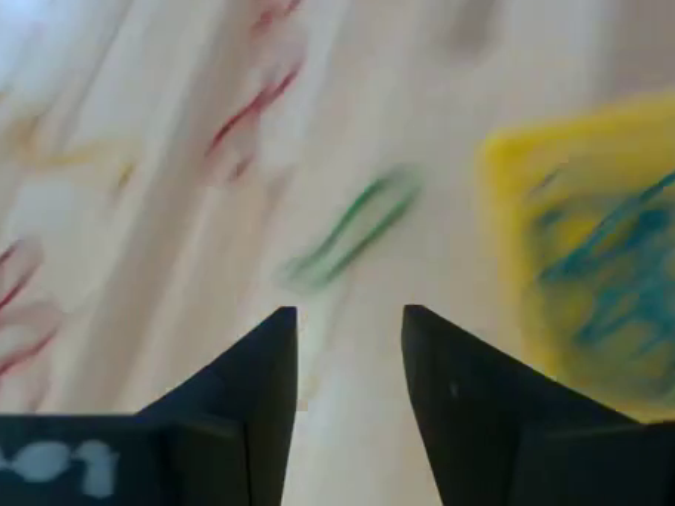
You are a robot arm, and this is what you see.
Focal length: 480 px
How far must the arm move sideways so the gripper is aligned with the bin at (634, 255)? Right: 12.4 cm
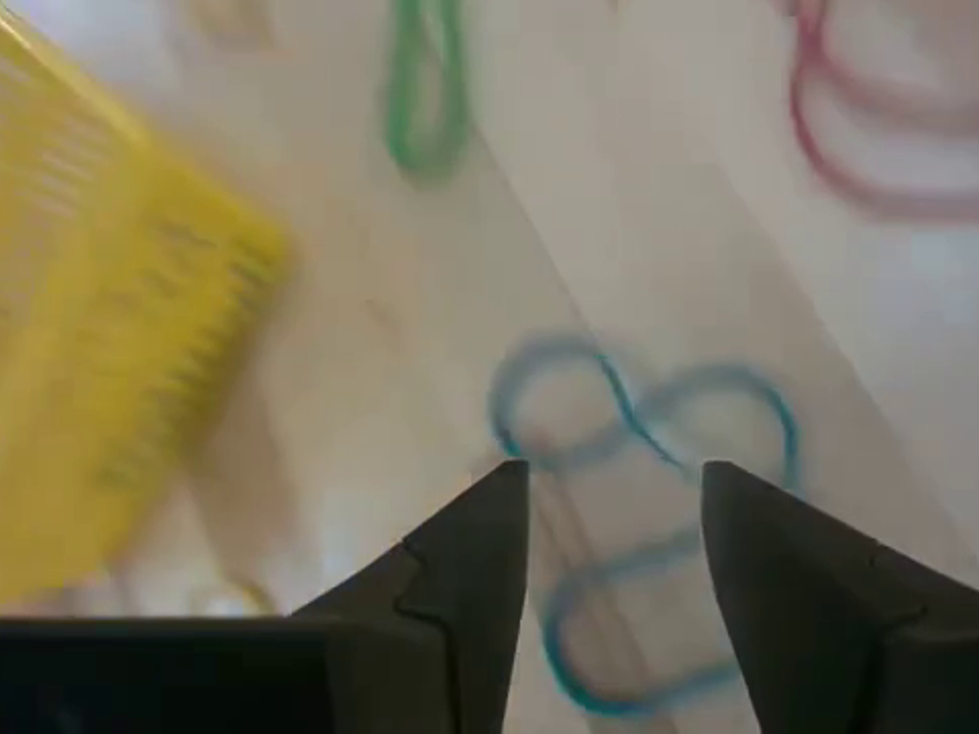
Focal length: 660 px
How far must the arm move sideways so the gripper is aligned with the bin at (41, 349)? Left: 12.3 cm
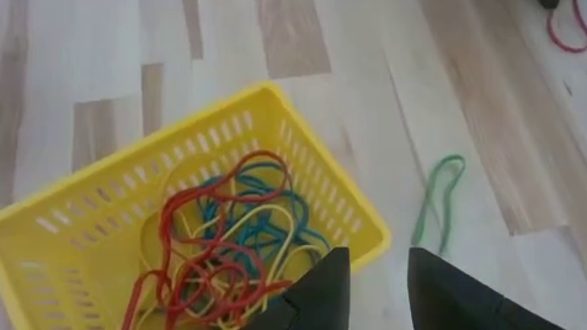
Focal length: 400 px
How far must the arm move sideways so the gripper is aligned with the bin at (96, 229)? Left: 14.4 cm
